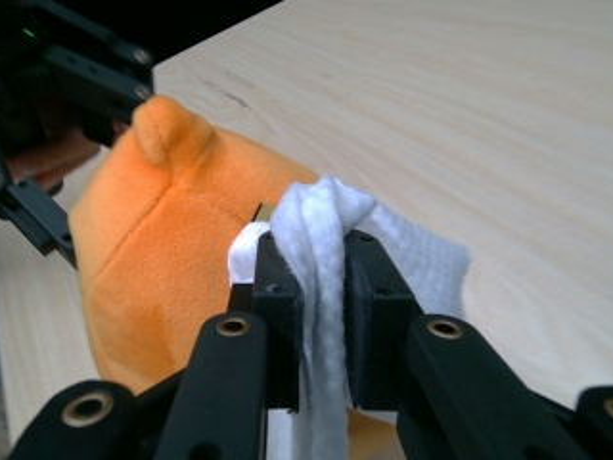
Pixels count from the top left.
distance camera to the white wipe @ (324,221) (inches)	3.5
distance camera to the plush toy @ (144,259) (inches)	5.1
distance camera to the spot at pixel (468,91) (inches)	13.6
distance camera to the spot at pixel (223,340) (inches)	2.5
